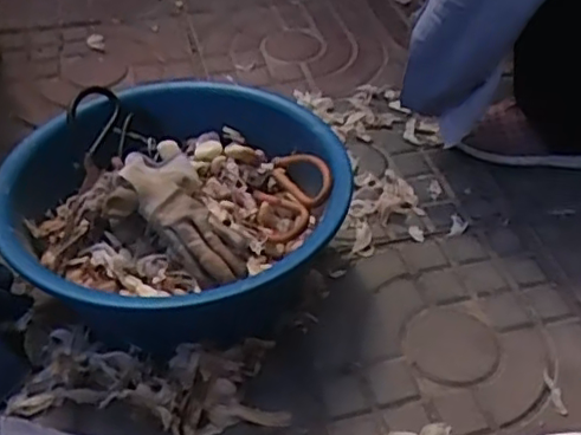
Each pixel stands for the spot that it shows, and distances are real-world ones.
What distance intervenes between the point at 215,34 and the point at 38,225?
0.500m

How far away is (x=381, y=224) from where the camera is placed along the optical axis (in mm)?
815

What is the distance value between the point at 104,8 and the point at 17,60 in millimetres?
194

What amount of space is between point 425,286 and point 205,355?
0.244 m

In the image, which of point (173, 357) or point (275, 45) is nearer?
point (173, 357)

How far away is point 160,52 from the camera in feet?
3.644

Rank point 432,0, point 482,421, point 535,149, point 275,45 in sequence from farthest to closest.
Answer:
point 275,45 > point 535,149 > point 432,0 > point 482,421

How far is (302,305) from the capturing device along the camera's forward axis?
746 mm

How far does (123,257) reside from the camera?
688mm

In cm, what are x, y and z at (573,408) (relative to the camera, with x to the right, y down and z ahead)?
(25.8, 17.4, 64.7)

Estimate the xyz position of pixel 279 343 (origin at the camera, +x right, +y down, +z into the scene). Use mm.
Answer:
(-10, 124, 709)

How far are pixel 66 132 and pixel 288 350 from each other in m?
0.320

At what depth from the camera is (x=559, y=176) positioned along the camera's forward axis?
84.4cm

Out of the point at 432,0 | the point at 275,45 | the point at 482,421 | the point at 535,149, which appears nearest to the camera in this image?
the point at 482,421

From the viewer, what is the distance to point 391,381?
26.72 inches

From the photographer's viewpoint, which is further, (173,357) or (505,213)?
(505,213)

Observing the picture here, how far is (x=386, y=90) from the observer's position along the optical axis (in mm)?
983

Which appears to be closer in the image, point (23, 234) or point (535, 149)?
point (23, 234)

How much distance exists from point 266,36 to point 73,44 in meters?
0.295

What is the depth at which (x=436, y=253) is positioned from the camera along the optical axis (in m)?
0.780

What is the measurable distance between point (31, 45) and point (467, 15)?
0.708 metres

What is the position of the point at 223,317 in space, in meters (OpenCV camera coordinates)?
(-0.063, 0.094, 0.678)

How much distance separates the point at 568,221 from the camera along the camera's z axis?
80.5cm
